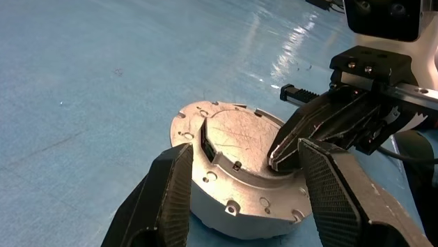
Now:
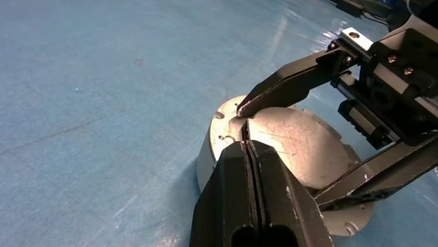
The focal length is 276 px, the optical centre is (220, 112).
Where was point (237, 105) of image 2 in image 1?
moved
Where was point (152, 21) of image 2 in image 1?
[127, 29]
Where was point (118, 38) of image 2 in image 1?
[96, 48]
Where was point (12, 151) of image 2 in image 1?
[7, 167]
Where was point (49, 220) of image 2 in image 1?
[50, 226]
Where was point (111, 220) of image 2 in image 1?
[106, 222]
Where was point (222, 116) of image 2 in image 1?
moved
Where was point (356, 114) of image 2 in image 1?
moved
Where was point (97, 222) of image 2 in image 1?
[94, 224]
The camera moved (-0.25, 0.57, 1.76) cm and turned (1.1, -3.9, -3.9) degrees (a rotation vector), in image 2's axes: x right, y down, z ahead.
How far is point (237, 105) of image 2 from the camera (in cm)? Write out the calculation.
Same point in image 1: it moved, so can't triangulate
Depth by eye: about 15.9 cm
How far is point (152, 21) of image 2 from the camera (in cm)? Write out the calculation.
Same point in image 1: (127, 29)
Lens distortion: small
Corrected for the turn = (127, 29) rotated by (-1.1, 3.9, 3.9) degrees = (153, 31)
Shift in y = 31 - 21 = 10 px
Pixels from centre = 31 - 112 = -81 px
Depth = (focal length * move down - pixels from centre * move ahead) / shift = (276 * 0.57 - (-81) * 1.76) / 10 = (157.32 - (-142.56)) / 10 = 299.88 / 10 = 30.0 cm
